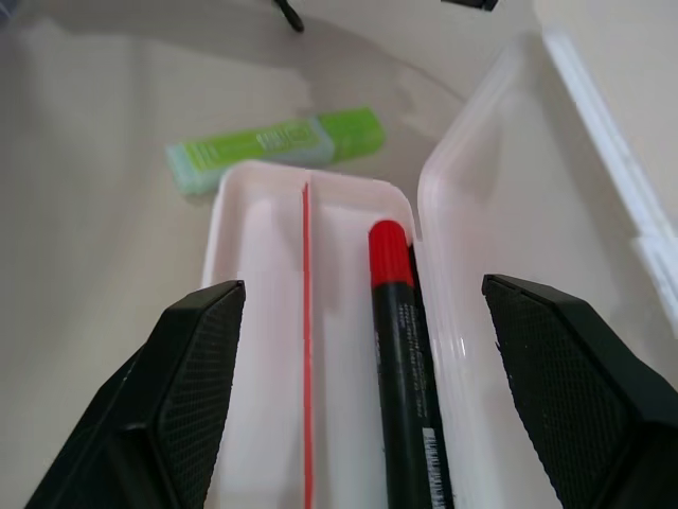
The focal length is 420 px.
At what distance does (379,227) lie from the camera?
0.601 feet

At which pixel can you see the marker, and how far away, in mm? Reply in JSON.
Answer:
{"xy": [408, 351], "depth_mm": 155}

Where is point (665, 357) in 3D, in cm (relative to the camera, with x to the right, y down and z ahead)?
(6.7, 2.1, 8.3)

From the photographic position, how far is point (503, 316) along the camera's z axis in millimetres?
95

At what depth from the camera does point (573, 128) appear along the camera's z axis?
0.11 m

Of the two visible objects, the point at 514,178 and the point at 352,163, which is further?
the point at 352,163

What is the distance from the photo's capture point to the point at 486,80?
0.15 m

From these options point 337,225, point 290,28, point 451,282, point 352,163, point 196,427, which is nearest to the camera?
point 196,427

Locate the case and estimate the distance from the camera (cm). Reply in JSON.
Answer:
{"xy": [477, 212], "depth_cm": 15.7}

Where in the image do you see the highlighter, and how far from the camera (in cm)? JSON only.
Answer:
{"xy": [281, 146], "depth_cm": 20.0}

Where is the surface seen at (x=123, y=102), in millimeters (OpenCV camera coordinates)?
(-103, -75, 204)

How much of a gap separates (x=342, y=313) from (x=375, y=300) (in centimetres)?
1.5

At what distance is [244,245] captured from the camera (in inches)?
7.01

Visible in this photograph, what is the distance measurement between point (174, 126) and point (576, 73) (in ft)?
0.57

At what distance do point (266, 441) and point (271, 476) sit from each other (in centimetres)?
1.1

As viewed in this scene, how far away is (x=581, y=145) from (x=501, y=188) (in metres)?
0.04

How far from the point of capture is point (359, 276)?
18.4 cm

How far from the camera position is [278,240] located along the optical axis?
183 millimetres

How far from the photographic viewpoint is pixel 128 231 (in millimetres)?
171

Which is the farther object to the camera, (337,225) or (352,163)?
(352,163)
